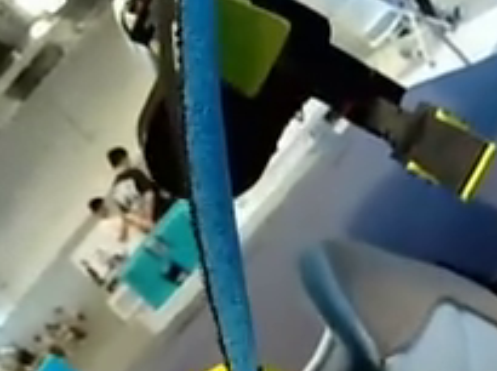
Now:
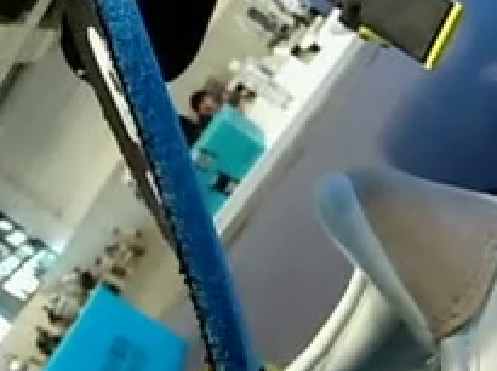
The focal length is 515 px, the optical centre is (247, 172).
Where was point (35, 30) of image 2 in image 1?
[2, 97]
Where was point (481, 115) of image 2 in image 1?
[440, 215]
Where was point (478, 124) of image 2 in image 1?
[437, 223]
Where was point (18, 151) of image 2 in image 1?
out of view
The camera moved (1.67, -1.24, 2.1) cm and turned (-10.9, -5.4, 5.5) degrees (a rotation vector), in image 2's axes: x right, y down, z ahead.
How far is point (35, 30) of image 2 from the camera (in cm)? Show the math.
Match in image 1: (2, 97)
Lens distortion: too large to triangulate
Depth ~ 654.1 cm
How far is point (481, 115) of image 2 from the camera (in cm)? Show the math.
Match in image 1: (440, 215)
Lens distortion: too large to triangulate
Depth ~ 32.6 cm
